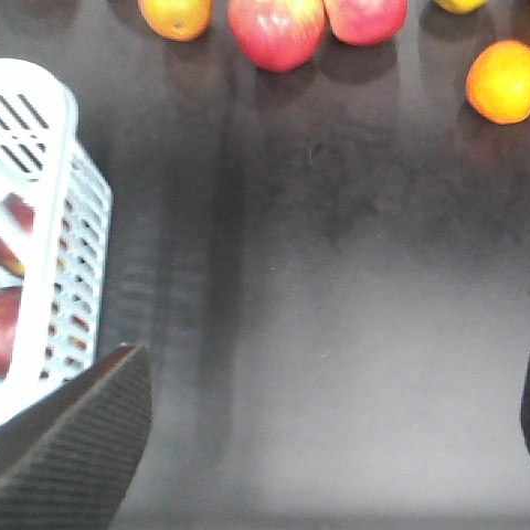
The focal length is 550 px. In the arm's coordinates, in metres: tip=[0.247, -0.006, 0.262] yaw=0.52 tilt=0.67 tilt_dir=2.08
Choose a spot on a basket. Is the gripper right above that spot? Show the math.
Basket: pixel (65, 295)
Spot straight below the gripper: (324, 411)
Error right in the image ≈ -0.195 m
Error up in the image ≈ 0.080 m
Image right, in the arm's axes = (cos(yaw), sin(yaw)) = (cos(0.52), sin(0.52)) = (0.868, 0.497)
Image up, in the arm's axes = (-sin(yaw), cos(yaw)) = (-0.497, 0.868)
Move = error right * image right + error up * image up = -0.195 * (0.868, 0.497) + 0.080 * (-0.497, 0.868) = (-0.209, -0.027) m
Target = tip + move = (0.247, -0.006) + (-0.209, -0.027) = (0.038, -0.033) m
Distance to move = sqrt((-0.209)^2 + (-0.027)^2) = 0.211 m
Lined up (within 0.02 m)? 0.211 >= 0.02, so no
